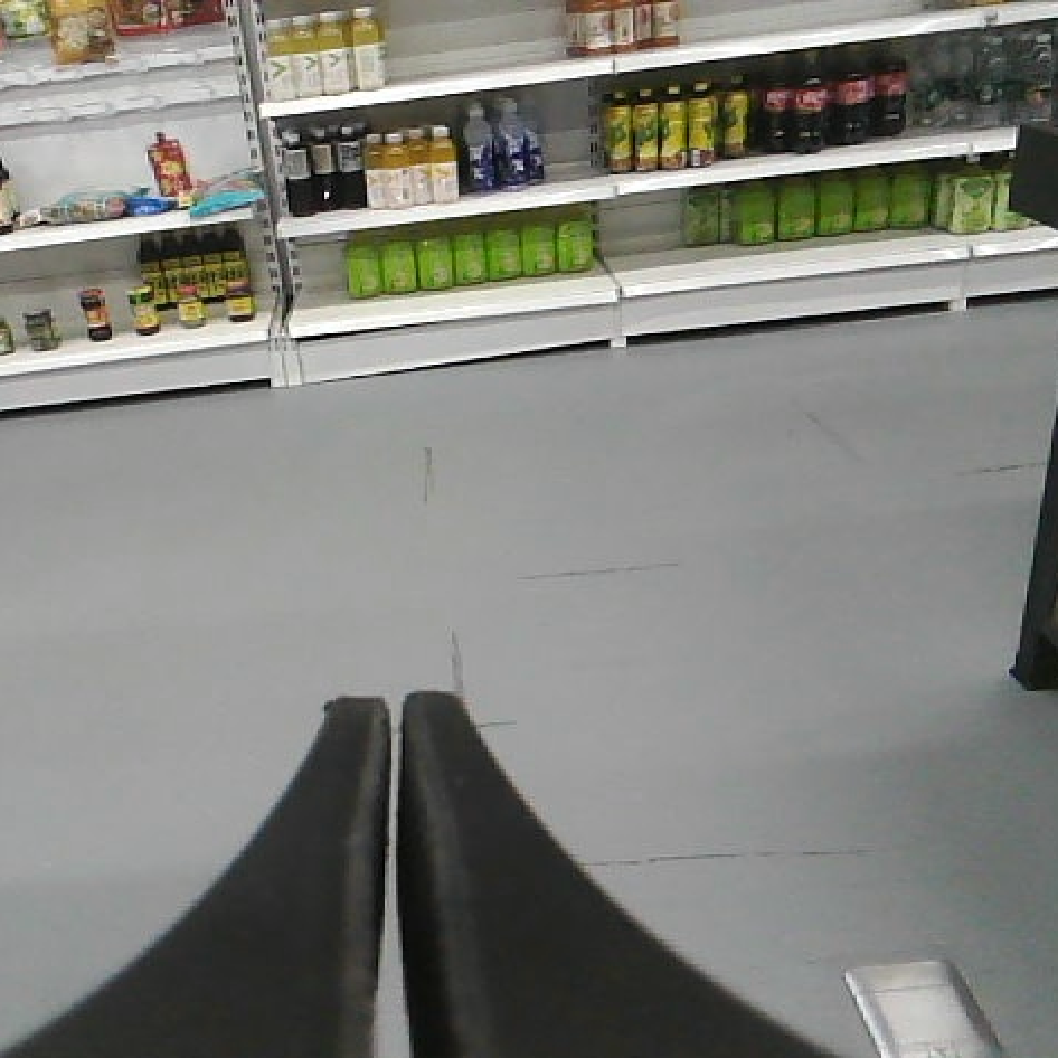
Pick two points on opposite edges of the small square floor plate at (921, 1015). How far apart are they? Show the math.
Physical span ≈ 11.6 cm
Edges: (864, 1021), (980, 1009)
Span in the image = √((980 - 864)² + (1021 - 1009)²) = 117 px
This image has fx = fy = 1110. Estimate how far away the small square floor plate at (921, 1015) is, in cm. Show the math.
Depth = focal length · physical span / span in the image = 1110 · 11.6 / 117 = 110.1 cm
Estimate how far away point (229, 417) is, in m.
2.868
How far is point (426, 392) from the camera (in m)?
2.857
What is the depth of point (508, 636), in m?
1.885
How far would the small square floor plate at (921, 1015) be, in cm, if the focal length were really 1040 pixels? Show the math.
Depth = focal length · physical span / span in the image = 1040 · 11.6 / 117 = 103.1 cm
